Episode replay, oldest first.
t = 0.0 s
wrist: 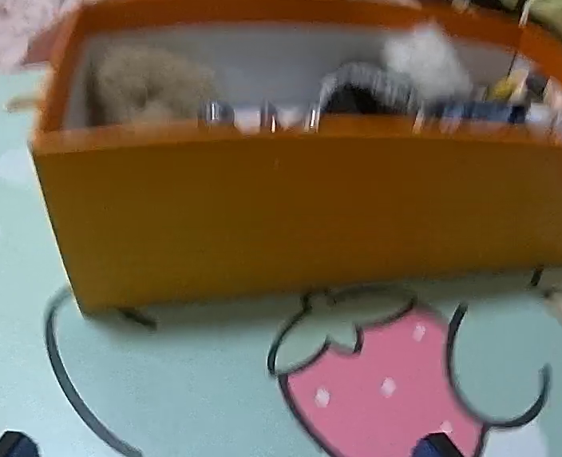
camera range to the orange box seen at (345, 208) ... 0.150 m
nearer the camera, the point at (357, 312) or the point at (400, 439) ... the point at (400, 439)
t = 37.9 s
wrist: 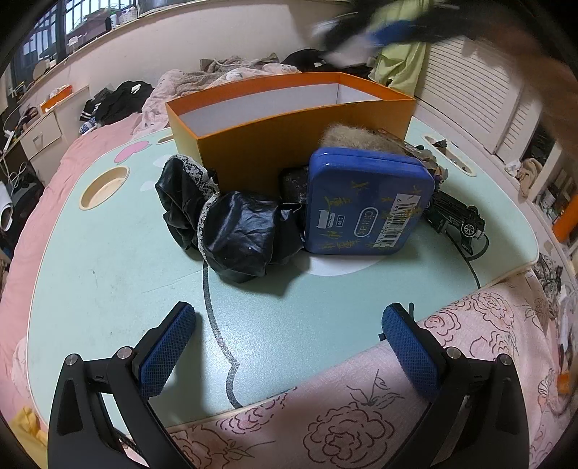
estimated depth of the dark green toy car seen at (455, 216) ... 0.136 m
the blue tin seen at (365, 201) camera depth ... 0.109 m
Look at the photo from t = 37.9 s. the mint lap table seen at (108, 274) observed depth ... 0.146 m
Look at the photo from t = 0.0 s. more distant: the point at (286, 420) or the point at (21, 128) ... the point at (21, 128)
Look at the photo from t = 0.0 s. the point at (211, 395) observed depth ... 0.140 m
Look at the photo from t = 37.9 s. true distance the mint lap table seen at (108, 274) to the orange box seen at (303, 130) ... 0.194 m
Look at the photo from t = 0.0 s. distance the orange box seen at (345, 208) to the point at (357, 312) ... 0.042 m
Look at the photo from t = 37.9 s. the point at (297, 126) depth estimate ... 0.135 m
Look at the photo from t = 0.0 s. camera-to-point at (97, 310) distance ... 0.155 m
